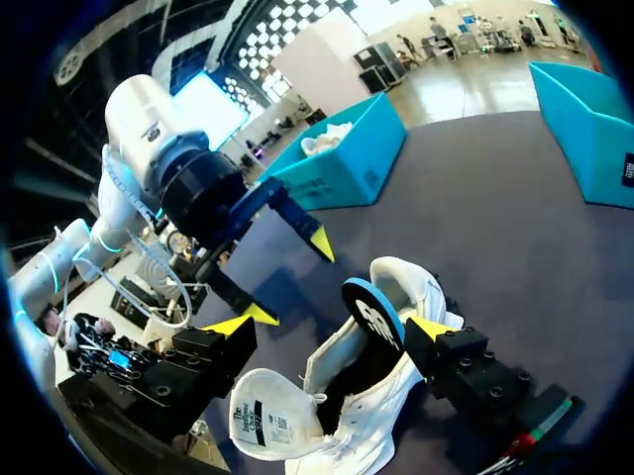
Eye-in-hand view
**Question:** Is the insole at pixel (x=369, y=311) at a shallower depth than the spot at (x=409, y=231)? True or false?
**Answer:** True

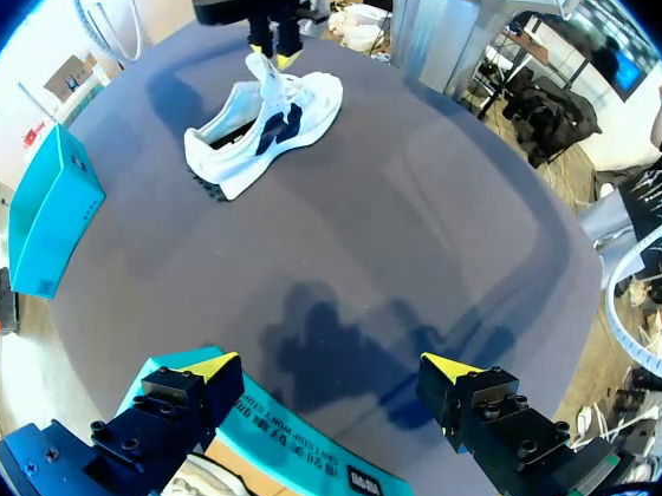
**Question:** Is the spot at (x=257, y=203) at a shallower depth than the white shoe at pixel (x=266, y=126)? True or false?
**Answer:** False

